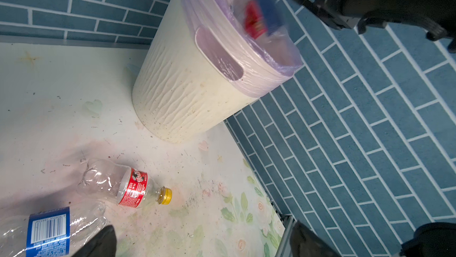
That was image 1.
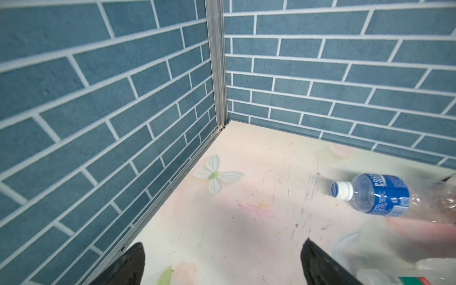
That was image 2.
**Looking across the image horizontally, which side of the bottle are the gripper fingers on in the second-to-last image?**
right

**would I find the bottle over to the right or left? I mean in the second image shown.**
right

